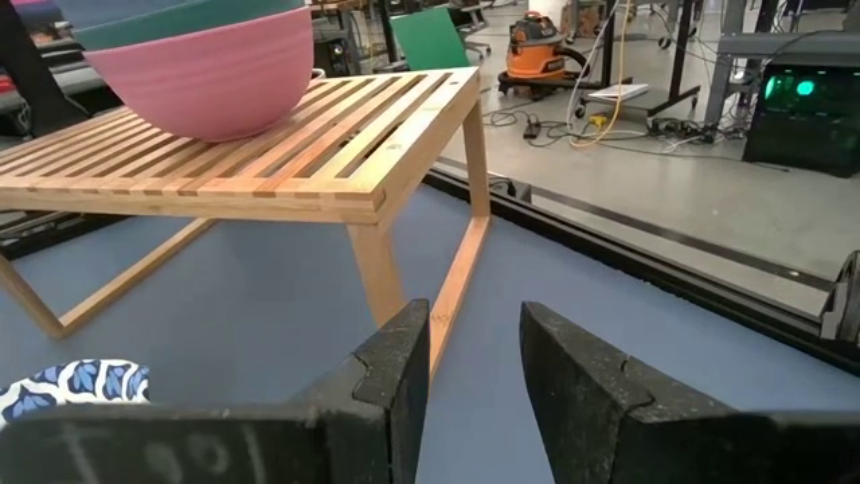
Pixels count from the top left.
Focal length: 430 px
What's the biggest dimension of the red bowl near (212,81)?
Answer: 4.9 inches
